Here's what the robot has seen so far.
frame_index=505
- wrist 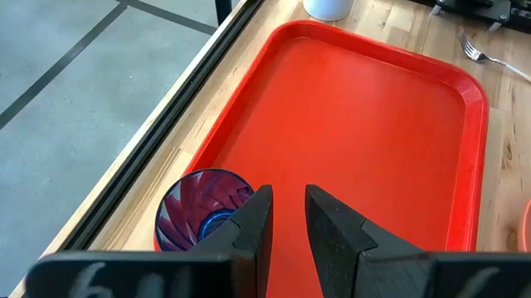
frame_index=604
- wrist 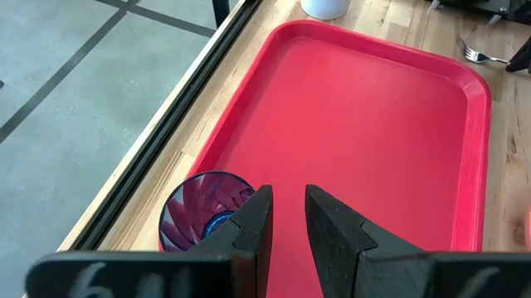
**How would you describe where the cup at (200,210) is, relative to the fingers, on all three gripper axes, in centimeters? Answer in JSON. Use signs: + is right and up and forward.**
{"right_cm": -7.4, "up_cm": -8.4, "forward_cm": 12.4}

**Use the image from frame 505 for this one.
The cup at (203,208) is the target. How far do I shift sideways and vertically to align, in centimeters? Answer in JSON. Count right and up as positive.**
{"right_cm": -7.2, "up_cm": -8.4}

